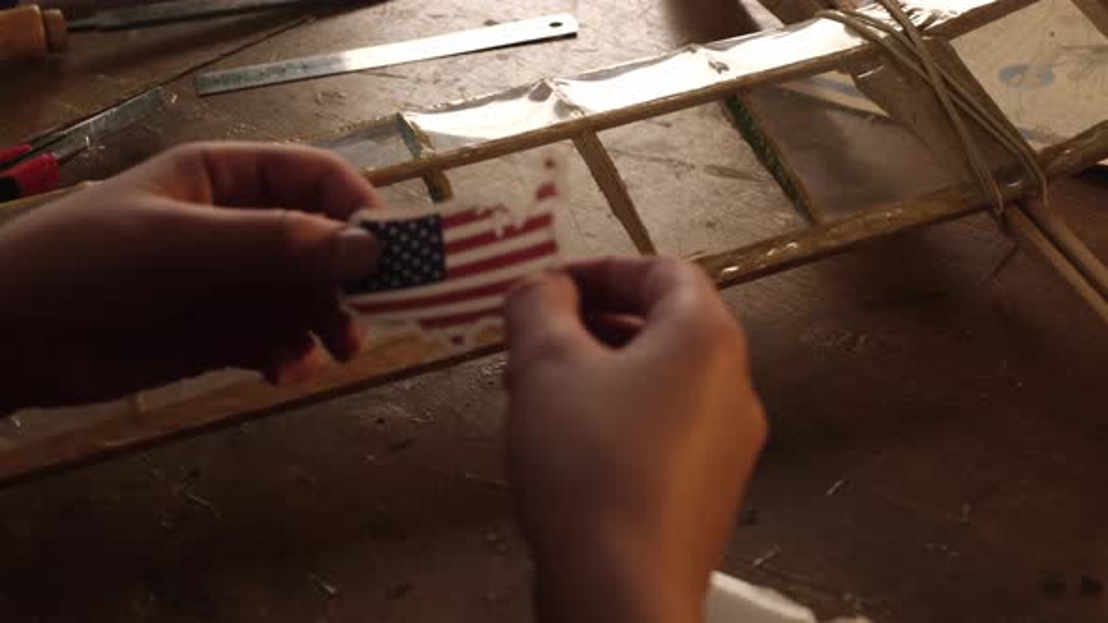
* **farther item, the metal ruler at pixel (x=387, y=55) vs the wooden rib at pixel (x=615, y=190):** the metal ruler
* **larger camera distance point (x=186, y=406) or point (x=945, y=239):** point (x=945, y=239)
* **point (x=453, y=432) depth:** 0.583 m
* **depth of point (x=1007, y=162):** 0.589 m
